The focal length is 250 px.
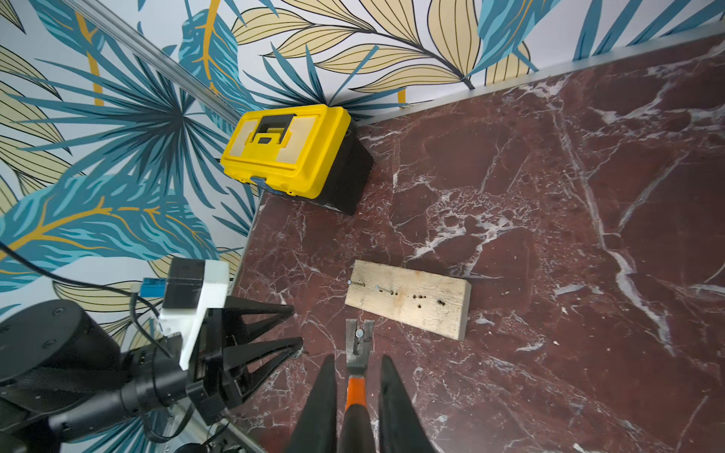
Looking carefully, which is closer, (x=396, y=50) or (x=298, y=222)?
(x=396, y=50)

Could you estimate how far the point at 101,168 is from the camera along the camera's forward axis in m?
0.57

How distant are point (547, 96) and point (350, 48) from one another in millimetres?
374

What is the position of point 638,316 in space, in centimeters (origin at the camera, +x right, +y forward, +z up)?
(32.7, 29.4, -10.2)

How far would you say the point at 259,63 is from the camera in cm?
60.7

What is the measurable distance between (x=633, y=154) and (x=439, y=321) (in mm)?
338

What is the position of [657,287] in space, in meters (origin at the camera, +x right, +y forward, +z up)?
(0.348, 0.294, -0.070)

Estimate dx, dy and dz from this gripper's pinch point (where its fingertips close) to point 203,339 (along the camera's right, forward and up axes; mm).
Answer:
(-148, 151, -55)

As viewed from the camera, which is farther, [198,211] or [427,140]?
[198,211]

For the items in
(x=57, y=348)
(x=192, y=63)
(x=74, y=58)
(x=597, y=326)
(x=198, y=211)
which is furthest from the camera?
(x=198, y=211)

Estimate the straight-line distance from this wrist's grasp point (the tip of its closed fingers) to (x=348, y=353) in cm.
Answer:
0.6

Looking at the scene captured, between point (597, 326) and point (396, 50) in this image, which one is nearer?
point (597, 326)

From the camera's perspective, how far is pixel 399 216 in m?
0.51

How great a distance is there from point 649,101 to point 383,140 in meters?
0.43

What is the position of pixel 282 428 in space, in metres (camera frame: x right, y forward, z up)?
(-0.143, 0.494, -0.372)

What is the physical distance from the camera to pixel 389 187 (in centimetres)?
55.1

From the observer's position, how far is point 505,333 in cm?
35.6

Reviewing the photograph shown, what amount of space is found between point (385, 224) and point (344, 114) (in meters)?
0.21

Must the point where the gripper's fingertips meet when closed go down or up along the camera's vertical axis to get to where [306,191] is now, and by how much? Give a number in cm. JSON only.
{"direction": "up", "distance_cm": 10.2}

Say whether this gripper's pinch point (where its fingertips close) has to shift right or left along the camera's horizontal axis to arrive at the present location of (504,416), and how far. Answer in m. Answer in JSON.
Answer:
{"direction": "right", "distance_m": 0.190}

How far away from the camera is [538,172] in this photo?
40.2 centimetres

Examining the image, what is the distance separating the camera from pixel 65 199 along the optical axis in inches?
20.70

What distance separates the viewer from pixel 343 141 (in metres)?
0.48

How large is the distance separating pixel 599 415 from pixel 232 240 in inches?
34.30

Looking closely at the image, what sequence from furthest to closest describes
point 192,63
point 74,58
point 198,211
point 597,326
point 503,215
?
point 198,211, point 192,63, point 74,58, point 503,215, point 597,326

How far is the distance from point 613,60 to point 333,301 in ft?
1.99

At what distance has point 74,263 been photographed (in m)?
0.54
